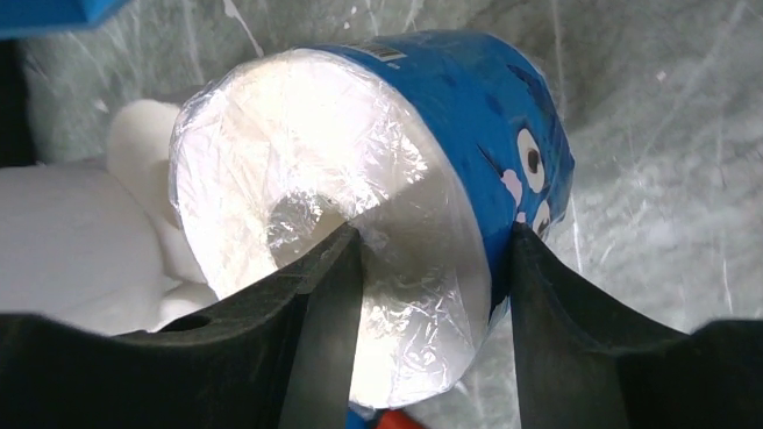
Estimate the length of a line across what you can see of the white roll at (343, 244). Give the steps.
Physical span ≈ 10.8 cm
Endpoints: (230, 74), (441, 390)
Span in pixels = sqrt((441 - 230)^2 + (390 - 74)^2) = 380 px
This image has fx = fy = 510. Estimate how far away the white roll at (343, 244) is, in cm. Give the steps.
Depth = focal length * physical span / span in pixels = 510 * 10.8 / 380 = 14.5 cm
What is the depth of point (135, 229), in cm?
26.3
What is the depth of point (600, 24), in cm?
24.8
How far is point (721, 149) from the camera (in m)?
0.245
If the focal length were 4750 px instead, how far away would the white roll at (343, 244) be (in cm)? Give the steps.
Depth = focal length * physical span / span in pixels = 4750 * 10.8 / 380 = 135.0 cm
